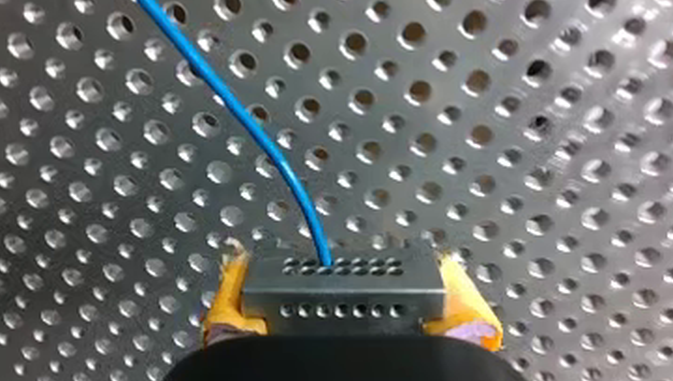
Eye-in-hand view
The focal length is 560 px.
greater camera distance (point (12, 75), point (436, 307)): Point (12, 75)
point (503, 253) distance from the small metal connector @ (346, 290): 0.126 m
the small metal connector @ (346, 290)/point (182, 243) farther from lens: Point (182, 243)
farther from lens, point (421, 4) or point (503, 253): Point (503, 253)
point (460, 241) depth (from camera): 0.226 m
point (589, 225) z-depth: 0.219 m
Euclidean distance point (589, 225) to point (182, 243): 0.165 m
